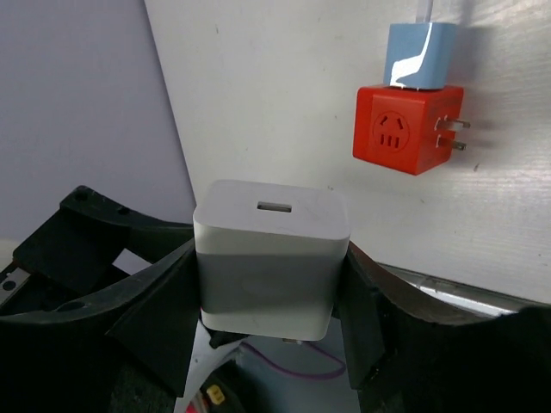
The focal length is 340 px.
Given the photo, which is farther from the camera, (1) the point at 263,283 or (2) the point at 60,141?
(2) the point at 60,141

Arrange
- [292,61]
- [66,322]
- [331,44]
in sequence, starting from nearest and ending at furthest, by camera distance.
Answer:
[66,322] → [331,44] → [292,61]

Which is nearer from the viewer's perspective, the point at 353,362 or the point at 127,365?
the point at 127,365

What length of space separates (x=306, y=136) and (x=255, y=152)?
0.376 feet

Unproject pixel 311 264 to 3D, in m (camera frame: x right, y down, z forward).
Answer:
(0.010, 0.020, 0.115)

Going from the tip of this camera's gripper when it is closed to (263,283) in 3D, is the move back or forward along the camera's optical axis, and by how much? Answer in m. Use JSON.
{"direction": "back", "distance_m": 0.028}

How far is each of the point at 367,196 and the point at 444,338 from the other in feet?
1.06

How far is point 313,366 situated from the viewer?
1.832 feet

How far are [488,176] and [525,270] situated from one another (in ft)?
0.26

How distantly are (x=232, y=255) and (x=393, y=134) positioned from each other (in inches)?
7.25

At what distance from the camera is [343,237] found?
0.362ft

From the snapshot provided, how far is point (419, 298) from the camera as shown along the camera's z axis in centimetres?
8.2

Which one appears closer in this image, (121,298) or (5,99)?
(121,298)

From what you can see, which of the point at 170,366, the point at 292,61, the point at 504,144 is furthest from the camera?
the point at 292,61

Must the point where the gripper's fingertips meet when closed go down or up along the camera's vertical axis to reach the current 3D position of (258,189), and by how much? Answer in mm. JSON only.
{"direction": "up", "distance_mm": 24}

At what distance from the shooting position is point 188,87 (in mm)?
595

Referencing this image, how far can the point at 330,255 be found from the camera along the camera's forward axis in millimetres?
113

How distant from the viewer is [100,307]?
7.6 cm

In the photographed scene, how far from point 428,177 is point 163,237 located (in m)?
0.23

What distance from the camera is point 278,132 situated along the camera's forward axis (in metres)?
0.45

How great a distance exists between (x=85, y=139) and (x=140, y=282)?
0.59 meters

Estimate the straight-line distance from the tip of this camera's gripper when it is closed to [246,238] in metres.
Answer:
0.04

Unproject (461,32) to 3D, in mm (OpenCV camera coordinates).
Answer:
(133, -129, 249)

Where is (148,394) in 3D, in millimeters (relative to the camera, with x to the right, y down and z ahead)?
(-37, 52, 92)

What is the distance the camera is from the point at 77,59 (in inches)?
22.40

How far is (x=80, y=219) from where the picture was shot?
8.91 inches

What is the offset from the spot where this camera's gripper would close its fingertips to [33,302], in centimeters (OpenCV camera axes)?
(-15.0, 4.2, 5.9)
